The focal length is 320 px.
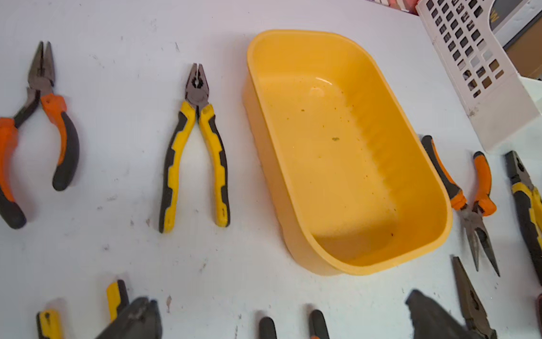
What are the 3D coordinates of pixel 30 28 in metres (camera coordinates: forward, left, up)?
(0.325, 0.247, 0.137)

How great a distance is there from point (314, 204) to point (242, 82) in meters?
0.160

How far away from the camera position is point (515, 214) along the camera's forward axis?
0.423 metres

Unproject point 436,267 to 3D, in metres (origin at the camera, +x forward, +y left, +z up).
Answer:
(0.347, -0.176, -0.095)

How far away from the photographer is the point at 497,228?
0.401 m

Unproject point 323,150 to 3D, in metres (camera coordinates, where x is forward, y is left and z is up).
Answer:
(0.366, -0.061, 0.022)

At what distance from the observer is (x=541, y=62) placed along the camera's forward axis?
1.403ft

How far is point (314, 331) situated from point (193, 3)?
15.19 inches

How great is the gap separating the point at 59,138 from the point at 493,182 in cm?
51.6

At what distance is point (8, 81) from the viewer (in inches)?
11.63

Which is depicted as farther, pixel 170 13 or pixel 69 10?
pixel 170 13

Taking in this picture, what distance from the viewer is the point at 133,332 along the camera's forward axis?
3.39 inches

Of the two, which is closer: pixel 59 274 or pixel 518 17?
pixel 59 274

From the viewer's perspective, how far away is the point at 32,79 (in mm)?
292

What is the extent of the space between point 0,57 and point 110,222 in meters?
0.190

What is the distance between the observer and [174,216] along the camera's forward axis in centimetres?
27.5

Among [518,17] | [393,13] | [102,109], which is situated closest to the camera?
[102,109]

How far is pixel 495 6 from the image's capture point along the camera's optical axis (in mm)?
451

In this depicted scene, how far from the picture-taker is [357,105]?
393 millimetres

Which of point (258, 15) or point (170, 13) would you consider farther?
point (258, 15)

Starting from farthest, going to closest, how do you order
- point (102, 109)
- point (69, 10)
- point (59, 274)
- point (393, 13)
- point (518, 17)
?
point (393, 13) > point (518, 17) > point (69, 10) > point (102, 109) > point (59, 274)

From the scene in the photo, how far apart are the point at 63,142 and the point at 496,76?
540mm

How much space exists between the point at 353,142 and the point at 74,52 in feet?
1.048
